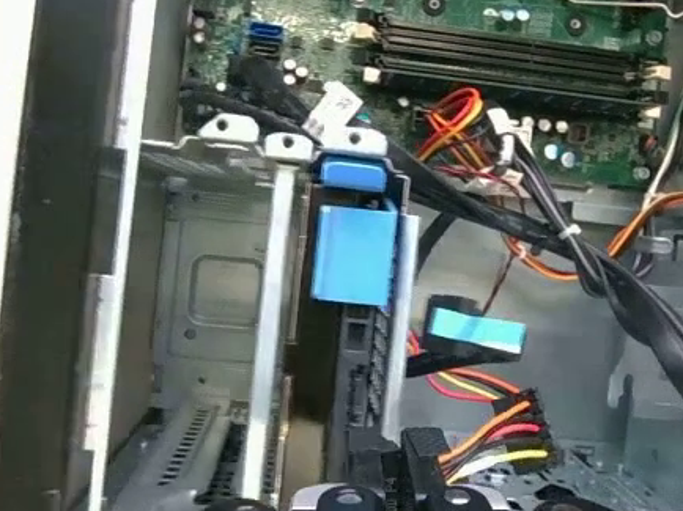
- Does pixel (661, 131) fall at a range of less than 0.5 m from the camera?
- yes
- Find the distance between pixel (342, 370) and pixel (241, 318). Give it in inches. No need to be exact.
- roughly 6 in
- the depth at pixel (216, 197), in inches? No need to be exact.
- roughly 13 in
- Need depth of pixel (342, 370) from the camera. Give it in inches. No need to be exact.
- roughly 7 in
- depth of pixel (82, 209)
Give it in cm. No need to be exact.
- roughly 15 cm
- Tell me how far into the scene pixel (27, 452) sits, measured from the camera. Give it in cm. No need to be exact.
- roughly 15 cm
